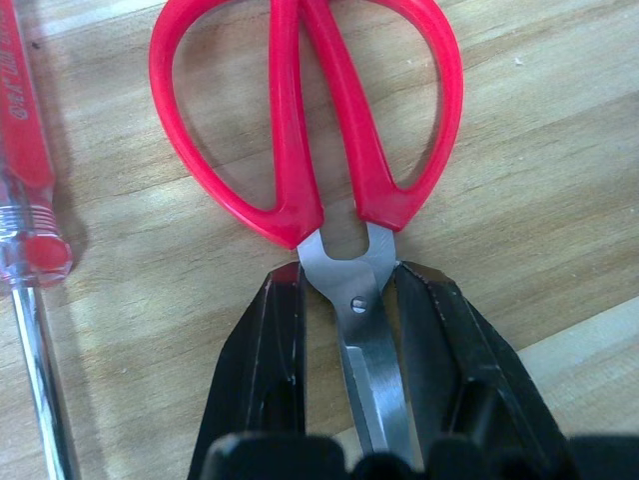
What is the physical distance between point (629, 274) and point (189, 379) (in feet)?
0.411

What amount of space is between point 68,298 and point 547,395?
5.12 inches

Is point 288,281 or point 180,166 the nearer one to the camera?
point 288,281

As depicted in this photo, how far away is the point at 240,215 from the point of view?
0.336 feet

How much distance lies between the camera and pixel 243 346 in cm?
7.3

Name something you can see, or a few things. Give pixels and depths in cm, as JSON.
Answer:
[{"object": "red scissors", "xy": [310, 131], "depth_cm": 11.2}]

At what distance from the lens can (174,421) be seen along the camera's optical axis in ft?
0.323

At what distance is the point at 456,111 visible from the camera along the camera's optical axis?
0.113 metres

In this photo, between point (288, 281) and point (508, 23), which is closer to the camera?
point (288, 281)

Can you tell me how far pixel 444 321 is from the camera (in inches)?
2.89

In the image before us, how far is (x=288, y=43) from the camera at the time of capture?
0.107 m

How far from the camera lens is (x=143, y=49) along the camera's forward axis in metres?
0.114

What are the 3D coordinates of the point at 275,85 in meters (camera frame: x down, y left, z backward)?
(-0.042, 0.012, -0.106)

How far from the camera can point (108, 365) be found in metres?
0.100

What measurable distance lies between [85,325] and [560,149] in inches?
5.59

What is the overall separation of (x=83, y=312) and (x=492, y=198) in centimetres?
11.6

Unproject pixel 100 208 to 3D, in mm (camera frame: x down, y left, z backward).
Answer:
(-9, 59, -107)
